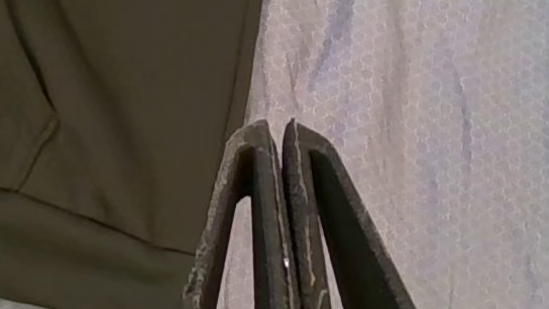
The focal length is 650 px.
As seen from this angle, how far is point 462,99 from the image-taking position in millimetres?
371

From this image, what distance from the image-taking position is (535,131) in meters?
0.37

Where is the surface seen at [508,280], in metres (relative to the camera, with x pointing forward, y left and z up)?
(0.353, -0.123, -0.067)

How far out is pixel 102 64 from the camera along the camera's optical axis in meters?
0.34

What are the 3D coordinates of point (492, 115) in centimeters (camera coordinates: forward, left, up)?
(37.1, -12.0, 2.1)

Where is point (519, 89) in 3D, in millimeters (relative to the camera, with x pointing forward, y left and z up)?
(377, -137, 36)

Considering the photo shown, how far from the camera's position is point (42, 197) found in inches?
12.61

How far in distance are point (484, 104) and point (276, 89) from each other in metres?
0.12

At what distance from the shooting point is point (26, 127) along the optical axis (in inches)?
12.78

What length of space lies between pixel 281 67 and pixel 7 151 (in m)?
0.15

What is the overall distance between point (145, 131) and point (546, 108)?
224mm

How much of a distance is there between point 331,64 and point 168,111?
9.4 centimetres

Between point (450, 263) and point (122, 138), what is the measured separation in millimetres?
184

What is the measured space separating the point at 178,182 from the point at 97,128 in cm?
5.0

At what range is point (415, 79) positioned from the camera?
14.48 inches

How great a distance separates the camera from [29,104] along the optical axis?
32.7cm

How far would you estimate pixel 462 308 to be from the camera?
347 mm

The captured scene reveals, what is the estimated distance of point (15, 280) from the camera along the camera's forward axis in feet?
1.04
